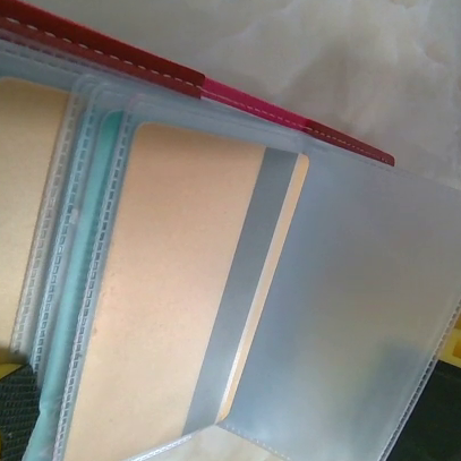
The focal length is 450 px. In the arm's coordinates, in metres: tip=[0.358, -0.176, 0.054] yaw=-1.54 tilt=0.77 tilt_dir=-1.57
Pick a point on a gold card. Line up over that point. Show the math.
Gold card: at (164, 300)
Going straight down, the gripper lands at: (175, 326)
Error right in the image ~ -0.003 m
Error up in the image ~ 0.008 m
Image right, in the arm's axes = (cos(yaw), sin(yaw)) = (cos(-1.54), sin(-1.54)) = (0.031, -1.000)
Image up, in the arm's axes = (-sin(yaw), cos(yaw)) = (1.000, 0.031)
Move = error right * image right + error up * image up = -0.003 * (0.031, -1.000) + 0.008 * (1.000, 0.031) = (0.008, 0.003) m
Target = tip + move = (0.358, -0.176) + (0.008, 0.003) = (0.366, -0.173) m
Length of the move = sqrt(0.008**2 + 0.003**2) = 0.009 m
Already lined up (within 0.02 m)? 0.009 < 0.02, so yes
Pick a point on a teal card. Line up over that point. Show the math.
Teal card: at (74, 323)
Going straight down, the gripper lands at: (175, 326)
Error right in the image ~ -0.024 m
Error up in the image ~ 0.015 m
Image right, in the arm's axes = (cos(yaw), sin(yaw)) = (cos(-1.54), sin(-1.54)) = (0.031, -1.000)
Image up, in the arm's axes = (-sin(yaw), cos(yaw)) = (1.000, 0.031)
Move = error right * image right + error up * image up = -0.024 * (0.031, -1.000) + 0.015 * (1.000, 0.031) = (0.014, 0.024) m
Target = tip + move = (0.358, -0.176) + (0.014, 0.024) = (0.372, -0.152) m
Length of the move = sqrt(0.014**2 + 0.024**2) = 0.028 m
Already lined up (within 0.02 m)? 0.028 >= 0.02, so no
